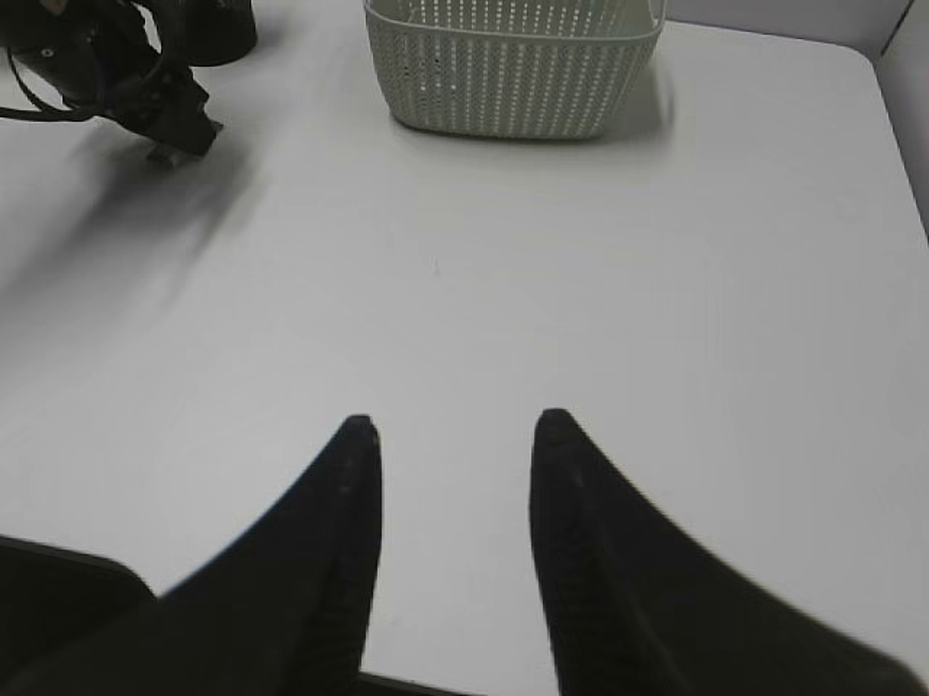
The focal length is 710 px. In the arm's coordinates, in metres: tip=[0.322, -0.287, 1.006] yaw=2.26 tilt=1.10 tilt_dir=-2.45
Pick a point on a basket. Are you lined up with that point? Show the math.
Basket: at (501, 68)
Spot straight below the gripper: below the picture
Offset right in the picture: about 0.035 m
Offset up in the picture: about 0.377 m
Picture right, in the arm's axes = (cos(yaw), sin(yaw)) = (cos(2.26), sin(2.26)) = (-0.636, 0.772)
Picture up, in the arm's axes = (-sin(yaw), cos(yaw)) = (-0.772, -0.636)
Move = offset right * picture right + offset up * picture up = 0.035 * (-0.636, 0.772) + 0.377 * (-0.772, -0.636) = (-0.313, -0.213) m
New position = tip + move = (0.322, -0.287) + (-0.313, -0.213) = (0.009, -0.500) m
Length of the move = sqrt((-0.313)^2 + (-0.213)^2) = 0.379 m
Lined up (within 0.02 m)? 0.379 >= 0.02, so no
